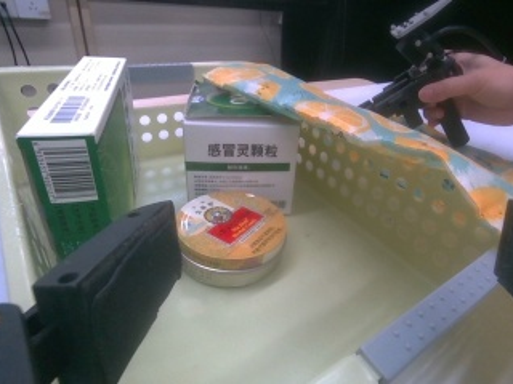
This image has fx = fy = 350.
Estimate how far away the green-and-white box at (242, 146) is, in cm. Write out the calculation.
Physical size ~ 7.3 cm
Edges: (185, 139), (295, 153)
Size in the image = sqrt((295 - 185)**2 + (153 - 139)**2) = 111 px
Depth = focal length * physical size / size in the image = 350 * 7.3 / 111 = 23.0 cm
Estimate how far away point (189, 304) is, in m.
0.195
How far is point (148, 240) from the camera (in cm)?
7.5
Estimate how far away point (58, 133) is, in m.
0.145
